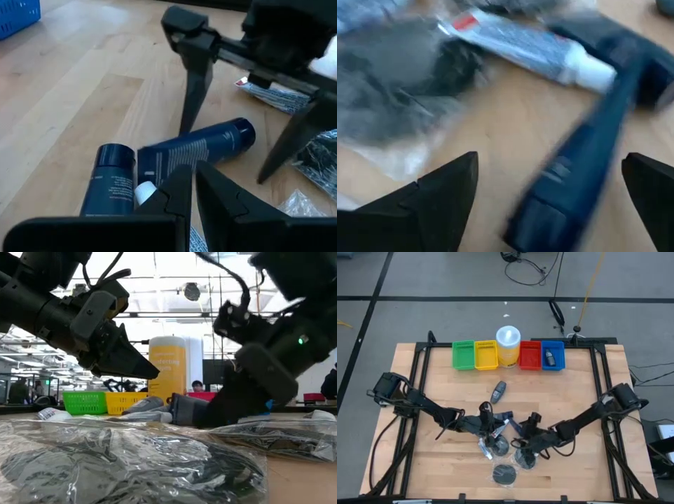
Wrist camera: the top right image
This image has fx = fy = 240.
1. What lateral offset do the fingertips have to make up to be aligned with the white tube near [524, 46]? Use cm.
1.1 cm to the left
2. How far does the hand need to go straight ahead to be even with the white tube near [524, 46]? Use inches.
roughly 1.9 in
